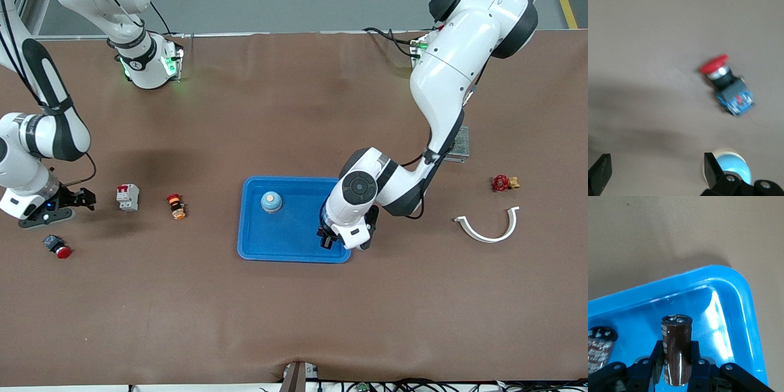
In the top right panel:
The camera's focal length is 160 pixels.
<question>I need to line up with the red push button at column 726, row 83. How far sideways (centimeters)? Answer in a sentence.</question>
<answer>The arm's lateral step to align the jaws with the red push button at column 726, row 83 is 8.7 cm right.</answer>
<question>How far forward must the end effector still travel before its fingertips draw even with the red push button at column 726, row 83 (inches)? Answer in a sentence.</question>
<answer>Counting only the direction the gripper points, the red push button at column 726, row 83 is ahead of the jaw tips by 1.9 in.</answer>
